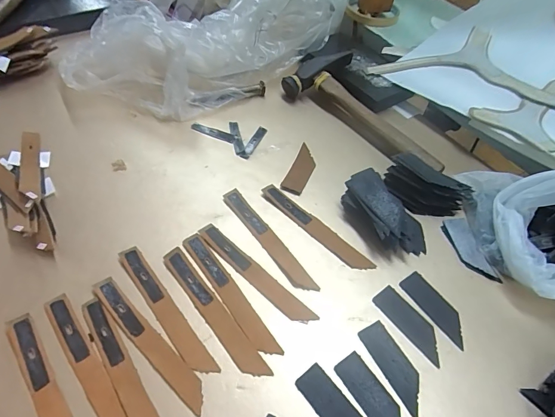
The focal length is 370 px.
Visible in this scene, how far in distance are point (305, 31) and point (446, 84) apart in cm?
19.4

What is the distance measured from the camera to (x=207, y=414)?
247 mm

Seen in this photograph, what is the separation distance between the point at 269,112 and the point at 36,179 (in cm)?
25.7

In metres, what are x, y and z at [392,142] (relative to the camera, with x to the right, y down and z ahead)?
(0.127, -0.073, 0.411)

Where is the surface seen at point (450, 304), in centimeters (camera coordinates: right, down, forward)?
(14.3, 7.9, 30.6)

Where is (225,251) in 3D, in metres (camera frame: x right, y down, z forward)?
(-0.045, 0.038, 0.326)

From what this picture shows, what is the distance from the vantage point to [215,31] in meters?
0.439

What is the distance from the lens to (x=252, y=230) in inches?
13.48

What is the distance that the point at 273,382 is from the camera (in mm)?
262

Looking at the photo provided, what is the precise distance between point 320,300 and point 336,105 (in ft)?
0.830

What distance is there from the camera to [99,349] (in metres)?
0.268

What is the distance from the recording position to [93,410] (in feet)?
0.793

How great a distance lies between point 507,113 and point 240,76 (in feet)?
1.006

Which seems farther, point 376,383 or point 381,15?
point 381,15

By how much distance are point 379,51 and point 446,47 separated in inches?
3.32

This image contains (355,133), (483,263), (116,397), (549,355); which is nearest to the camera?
(116,397)

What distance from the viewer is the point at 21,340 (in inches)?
10.44

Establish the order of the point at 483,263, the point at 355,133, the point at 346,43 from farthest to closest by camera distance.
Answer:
the point at 346,43 → the point at 355,133 → the point at 483,263

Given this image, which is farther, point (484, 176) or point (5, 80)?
point (5, 80)

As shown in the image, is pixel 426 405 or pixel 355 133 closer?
pixel 426 405

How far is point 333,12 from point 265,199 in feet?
1.023

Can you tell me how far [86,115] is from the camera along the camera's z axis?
1.410 feet

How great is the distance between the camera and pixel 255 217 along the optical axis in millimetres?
351
